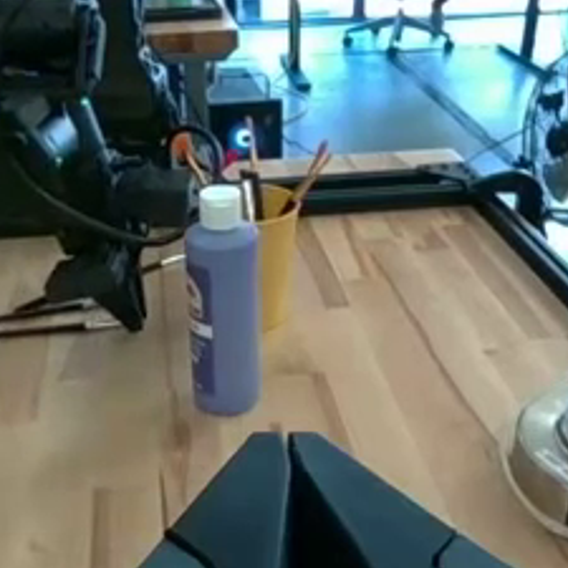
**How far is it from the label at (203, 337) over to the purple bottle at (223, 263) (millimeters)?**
62

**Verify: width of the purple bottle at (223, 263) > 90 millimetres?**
No.

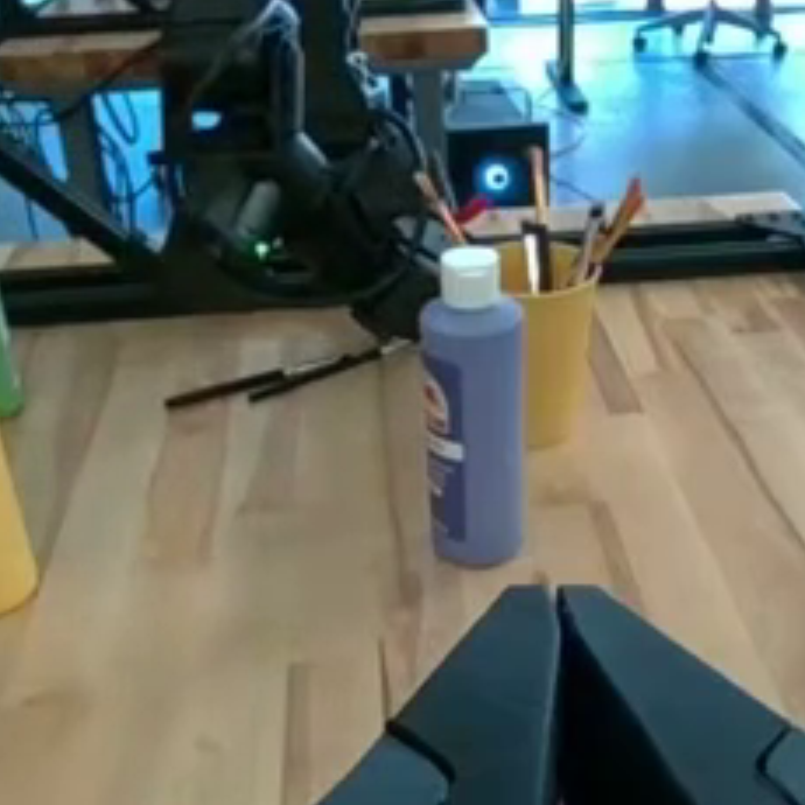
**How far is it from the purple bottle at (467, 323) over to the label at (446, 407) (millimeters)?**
46

